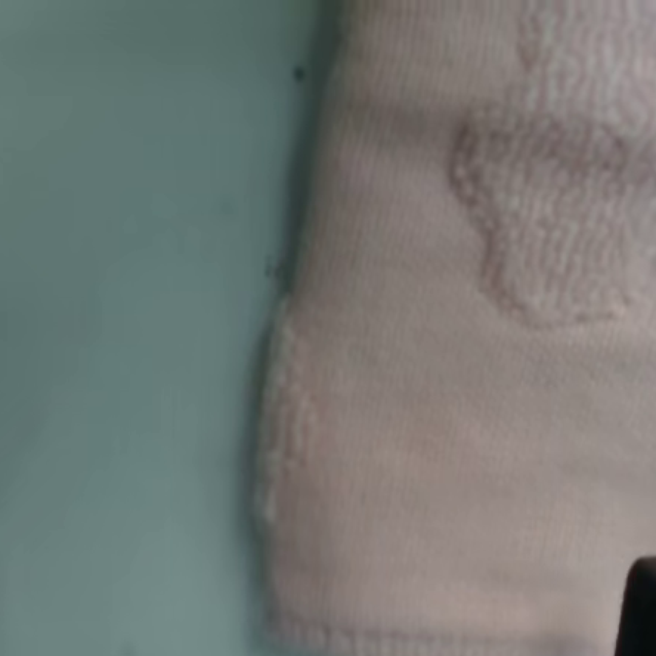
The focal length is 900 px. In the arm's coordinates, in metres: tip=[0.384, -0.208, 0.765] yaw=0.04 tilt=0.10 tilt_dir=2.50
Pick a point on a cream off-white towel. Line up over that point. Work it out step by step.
Cream off-white towel: at (491, 411)
Where the gripper would land: (273, 494)
Offset right in the picture: about 0.033 m
Offset up in the picture: about 0.015 m
Picture right, in the arm's axes = (cos(yaw), sin(yaw)) = (cos(0.04), sin(0.04)) = (0.999, 0.040)
Picture up, in the arm's axes = (-sin(yaw), cos(yaw)) = (-0.040, 0.999)
Move = offset right * picture right + offset up * picture up = 0.033 * (0.999, 0.040) + 0.015 * (-0.040, 0.999) = (0.032, 0.016) m
Goal = tip + move = (0.384, -0.208) + (0.032, 0.016) = (0.416, -0.192) m
Distance to move = sqrt(0.032^2 + 0.016^2) = 0.036 m
Lined up to begin with (within 0.02 m)? 0.036 >= 0.02, so no
